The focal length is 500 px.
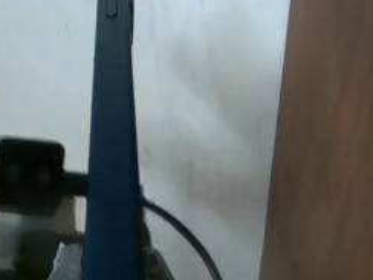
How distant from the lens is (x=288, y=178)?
679mm

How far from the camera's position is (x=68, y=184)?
303 mm

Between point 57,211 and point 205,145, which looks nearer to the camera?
point 57,211

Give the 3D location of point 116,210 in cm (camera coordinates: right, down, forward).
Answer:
(-1.2, 1.1, 8.2)

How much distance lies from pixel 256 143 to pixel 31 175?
42.6 cm

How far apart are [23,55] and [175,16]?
15.5 cm

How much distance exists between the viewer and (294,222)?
70.2 centimetres

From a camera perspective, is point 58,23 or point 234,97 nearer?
point 58,23

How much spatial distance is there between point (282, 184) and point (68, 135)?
0.31m

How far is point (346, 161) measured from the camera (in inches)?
19.95

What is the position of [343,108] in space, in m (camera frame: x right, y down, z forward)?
(0.143, -0.031, 0.482)

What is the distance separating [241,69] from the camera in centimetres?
56.9

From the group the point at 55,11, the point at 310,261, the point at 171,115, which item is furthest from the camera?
the point at 310,261

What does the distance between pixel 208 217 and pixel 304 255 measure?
0.15 metres

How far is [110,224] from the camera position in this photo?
0.08 m

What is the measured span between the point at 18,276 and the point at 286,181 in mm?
486

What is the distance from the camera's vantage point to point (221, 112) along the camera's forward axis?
2.010 ft

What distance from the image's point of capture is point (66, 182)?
302 millimetres

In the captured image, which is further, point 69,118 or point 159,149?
point 159,149

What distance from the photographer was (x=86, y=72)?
504 mm

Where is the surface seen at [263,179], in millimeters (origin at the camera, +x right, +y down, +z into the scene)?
(108, 55, 746)

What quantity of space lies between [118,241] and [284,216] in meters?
0.68

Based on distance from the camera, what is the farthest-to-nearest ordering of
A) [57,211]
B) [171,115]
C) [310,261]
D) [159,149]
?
[310,261], [159,149], [171,115], [57,211]
